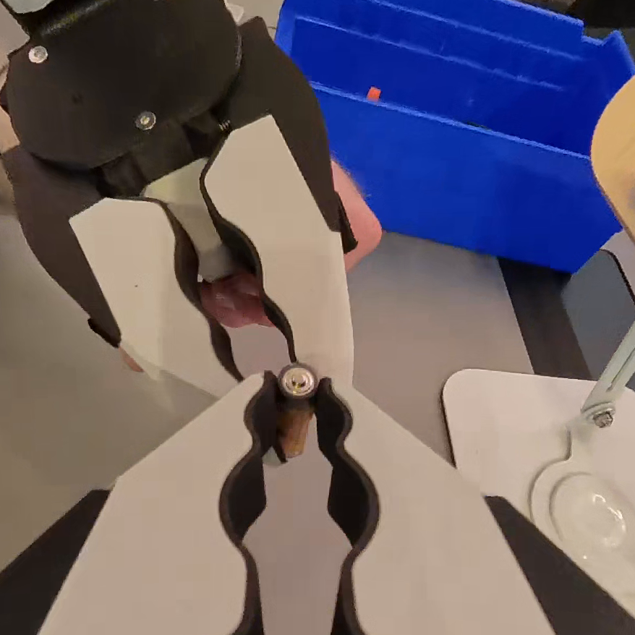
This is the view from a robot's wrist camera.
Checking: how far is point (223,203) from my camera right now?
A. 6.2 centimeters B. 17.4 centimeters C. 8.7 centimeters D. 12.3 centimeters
B
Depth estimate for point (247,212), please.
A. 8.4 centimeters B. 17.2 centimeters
B
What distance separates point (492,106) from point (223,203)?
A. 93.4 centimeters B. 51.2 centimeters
B
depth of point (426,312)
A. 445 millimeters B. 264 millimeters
A
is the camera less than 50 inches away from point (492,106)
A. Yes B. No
A
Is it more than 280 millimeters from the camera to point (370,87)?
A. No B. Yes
B
